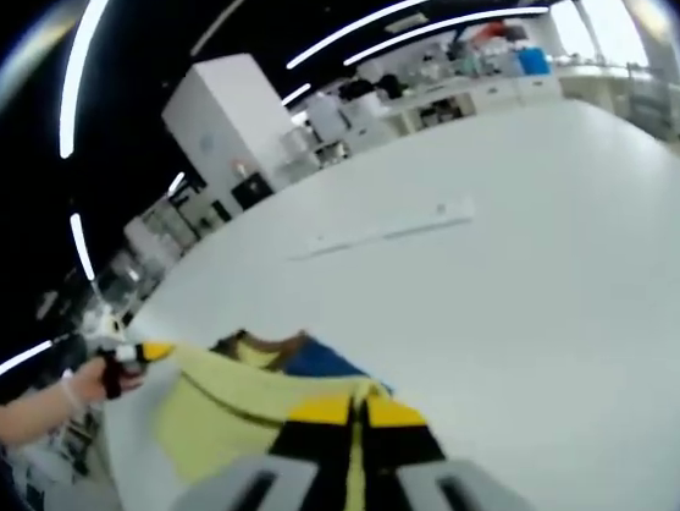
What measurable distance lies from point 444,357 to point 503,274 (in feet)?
0.30

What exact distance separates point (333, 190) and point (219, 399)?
1.911 ft

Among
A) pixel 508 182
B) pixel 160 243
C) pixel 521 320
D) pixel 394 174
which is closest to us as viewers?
pixel 521 320

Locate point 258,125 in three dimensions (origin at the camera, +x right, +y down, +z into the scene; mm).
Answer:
(-970, -1544, 2638)

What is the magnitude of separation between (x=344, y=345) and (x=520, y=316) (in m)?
0.16

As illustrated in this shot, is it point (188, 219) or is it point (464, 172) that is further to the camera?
point (188, 219)

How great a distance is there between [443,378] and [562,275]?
0.13 metres

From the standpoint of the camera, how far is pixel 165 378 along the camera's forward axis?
347mm

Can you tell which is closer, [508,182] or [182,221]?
[508,182]

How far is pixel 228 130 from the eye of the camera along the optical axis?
2.43m

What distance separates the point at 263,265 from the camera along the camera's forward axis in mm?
512

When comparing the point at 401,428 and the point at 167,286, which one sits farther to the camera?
the point at 167,286

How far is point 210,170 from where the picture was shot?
2846 millimetres

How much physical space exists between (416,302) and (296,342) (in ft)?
0.43

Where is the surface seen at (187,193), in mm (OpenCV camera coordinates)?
(-3366, -1417, 4833)

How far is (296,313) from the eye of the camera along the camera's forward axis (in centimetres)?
31.2

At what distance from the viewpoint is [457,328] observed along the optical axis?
0.587 feet

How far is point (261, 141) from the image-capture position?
2.66 meters

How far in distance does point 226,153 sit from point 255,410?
3070mm

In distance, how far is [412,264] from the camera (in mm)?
270

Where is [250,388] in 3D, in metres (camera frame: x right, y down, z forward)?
(-0.079, 0.113, 0.191)

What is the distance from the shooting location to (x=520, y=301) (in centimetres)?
16.2

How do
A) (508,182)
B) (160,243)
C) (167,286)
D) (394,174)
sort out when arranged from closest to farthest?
1. (508,182)
2. (394,174)
3. (167,286)
4. (160,243)
